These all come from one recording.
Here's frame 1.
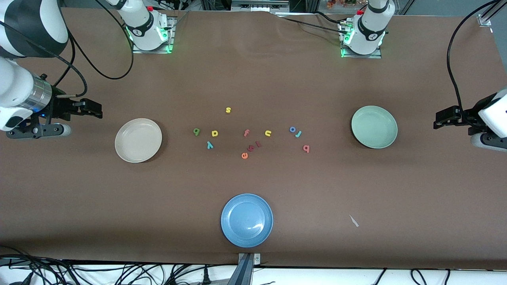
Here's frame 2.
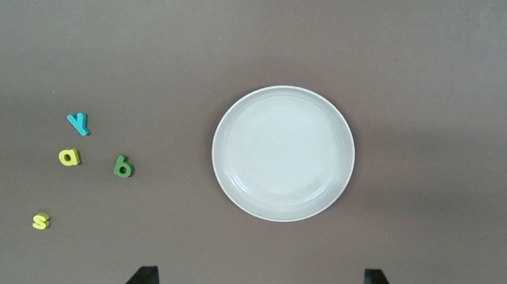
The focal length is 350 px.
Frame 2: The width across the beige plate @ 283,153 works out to 200 mm.
